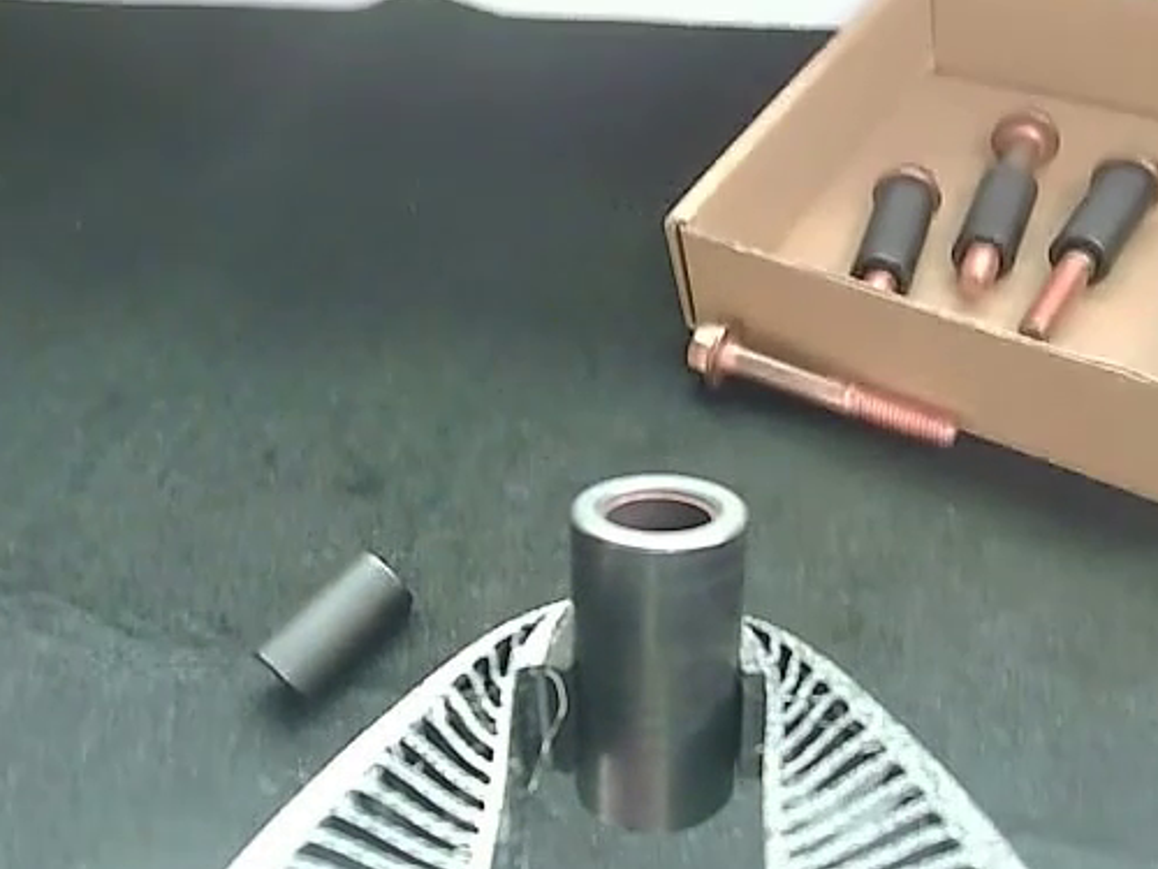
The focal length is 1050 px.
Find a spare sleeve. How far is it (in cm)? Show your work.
Location: (332, 624)
Edges: (283, 680), (394, 576)
Apparent span = sqrt((394 - 283)^2 + (680 - 576)^2) = 152 px
Actual span: about 3.7 cm
Depth = focal length * actual span / apparent span = 1050 * 3.7 / 152 = 25.6 cm
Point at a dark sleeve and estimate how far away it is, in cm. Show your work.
Location: (658, 645)
Edges: (658, 473), (658, 830)
Apparent span = 830 - 473 = 357 px
Actual span: about 4.1 cm
Depth = focal length * actual span / apparent span = 1050 * 4.1 / 357 = 12.1 cm
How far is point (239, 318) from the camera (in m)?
0.377
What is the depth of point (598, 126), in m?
0.408
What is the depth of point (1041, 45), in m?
0.363
